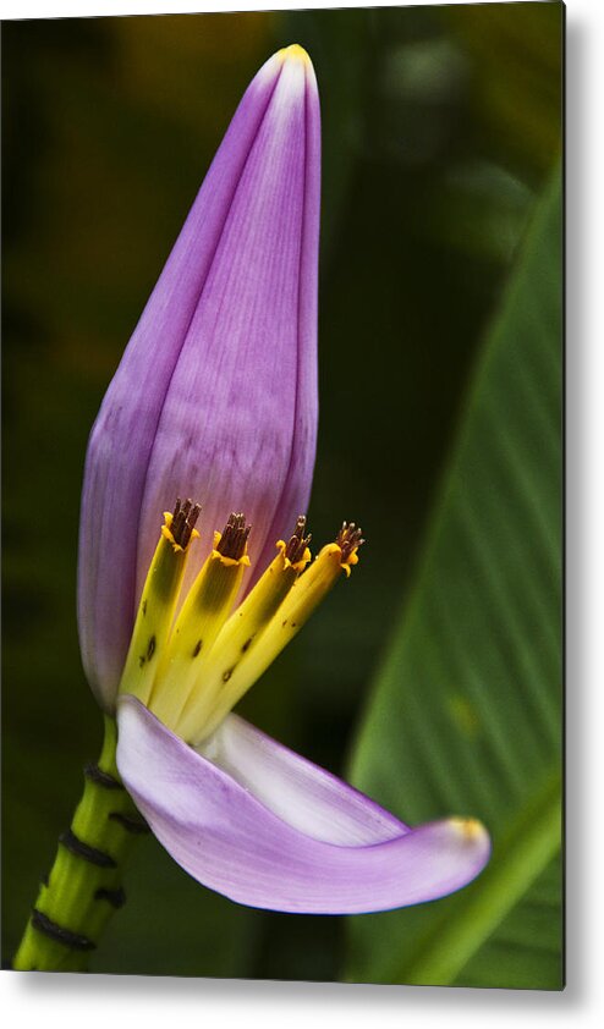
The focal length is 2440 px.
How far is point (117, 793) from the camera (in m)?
0.594
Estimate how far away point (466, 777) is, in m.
0.590
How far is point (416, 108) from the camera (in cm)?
59.8
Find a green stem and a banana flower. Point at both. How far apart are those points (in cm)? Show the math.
Green stem: pixel (84, 873), depth ~ 59.3 cm
Banana flower: pixel (234, 583), depth ~ 57.6 cm
Offset across the image ~ 8.0 cm
Depth offset = 59.3 - 57.6 = 1.7 cm
Straight-line distance = sqrt(offset across the image**2 + depth offset**2) = sqrt(8.0**2 + 1.7**2) = 8.2 cm
